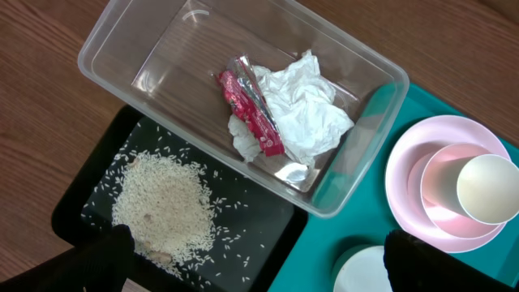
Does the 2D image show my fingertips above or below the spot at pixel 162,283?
Above.
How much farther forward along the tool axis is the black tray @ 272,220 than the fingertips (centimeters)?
21.2 centimeters.
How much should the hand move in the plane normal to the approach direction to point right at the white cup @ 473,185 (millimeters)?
233 millimeters right, 91 millimeters down.
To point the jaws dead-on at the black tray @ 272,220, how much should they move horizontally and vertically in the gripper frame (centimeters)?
1.7 centimeters right, 17.9 centimeters down.
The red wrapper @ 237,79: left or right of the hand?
Left.
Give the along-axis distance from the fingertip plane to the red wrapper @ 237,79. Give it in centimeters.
25.4 centimeters.
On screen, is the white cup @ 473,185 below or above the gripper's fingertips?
Above.
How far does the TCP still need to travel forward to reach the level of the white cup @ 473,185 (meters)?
0.167 meters.
